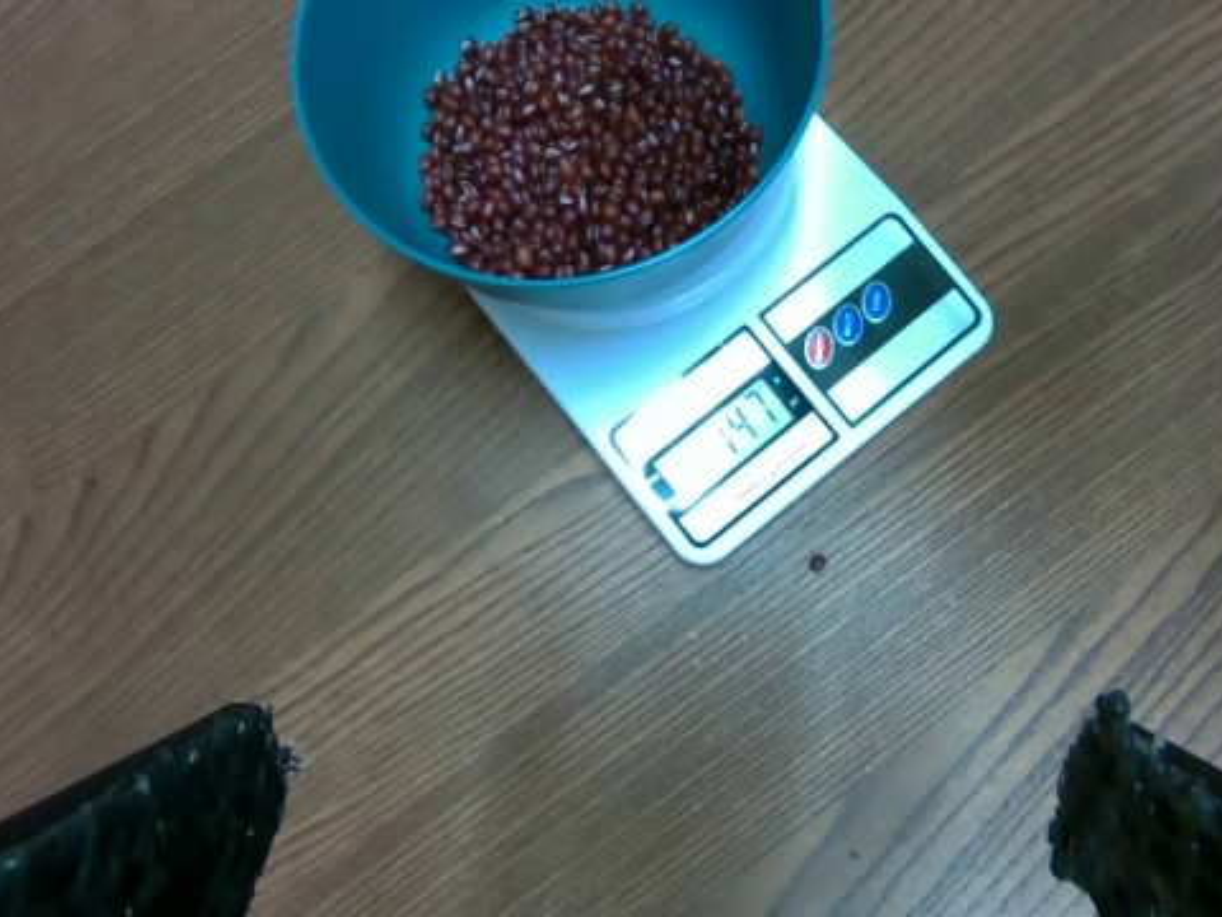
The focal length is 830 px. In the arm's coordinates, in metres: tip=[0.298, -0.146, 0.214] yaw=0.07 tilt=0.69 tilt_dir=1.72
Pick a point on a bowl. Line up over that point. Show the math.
Bowl: at (378, 154)
Going straight down, the gripper lands at: (718, 684)
Offset right in the picture ≈ -0.117 m
Offset up in the picture ≈ 0.180 m
Picture right, in the arm's axes = (cos(yaw), sin(yaw)) = (cos(0.07), sin(0.07)) = (0.998, 0.070)
Picture up, in the arm's axes = (-sin(yaw), cos(yaw)) = (-0.070, 0.998)
Move = offset right × picture right + offset up × picture up = -0.117 × (0.998, 0.070) + 0.180 × (-0.070, 0.998) = (-0.129, 0.171) m
Goal = tip + move = (0.298, -0.146) + (-0.129, 0.171) = (0.169, 0.025) m
Distance to move = √((-0.129)² + 0.171²) = 0.214 m
Lined up before moving (within 0.02 m)? 0.214 ≥ 0.02, so no
